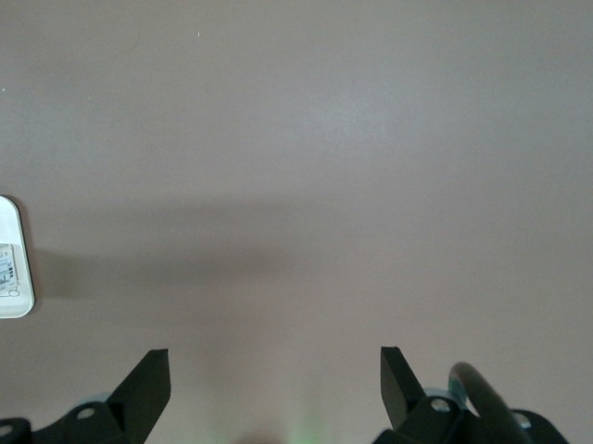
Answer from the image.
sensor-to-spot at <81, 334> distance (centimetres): 65.5
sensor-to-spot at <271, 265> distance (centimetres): 63.3
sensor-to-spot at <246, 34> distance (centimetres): 55.9
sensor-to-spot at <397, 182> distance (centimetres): 60.7
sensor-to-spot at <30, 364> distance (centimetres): 66.5
